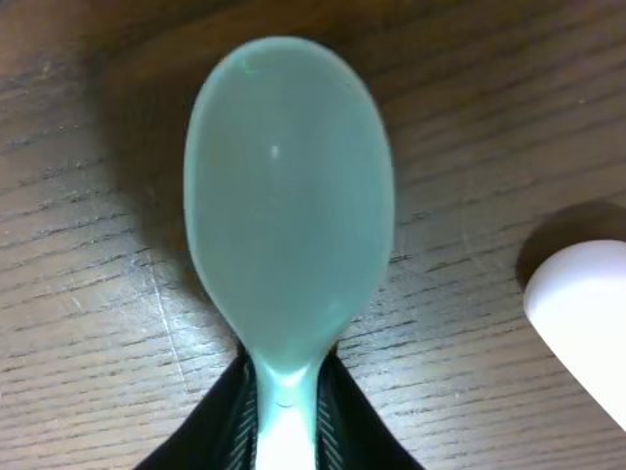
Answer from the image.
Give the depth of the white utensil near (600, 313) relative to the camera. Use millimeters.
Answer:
Approximately 77 millimeters.
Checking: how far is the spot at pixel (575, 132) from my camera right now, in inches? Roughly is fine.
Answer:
I'd say 3 inches.
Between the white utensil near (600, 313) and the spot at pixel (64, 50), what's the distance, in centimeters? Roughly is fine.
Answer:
Straight line: 10 centimeters.
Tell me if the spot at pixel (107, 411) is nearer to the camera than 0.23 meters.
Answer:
yes
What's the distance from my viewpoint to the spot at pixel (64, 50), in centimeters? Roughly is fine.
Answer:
Depth: 6 centimeters.
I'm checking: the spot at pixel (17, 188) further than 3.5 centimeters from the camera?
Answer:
yes
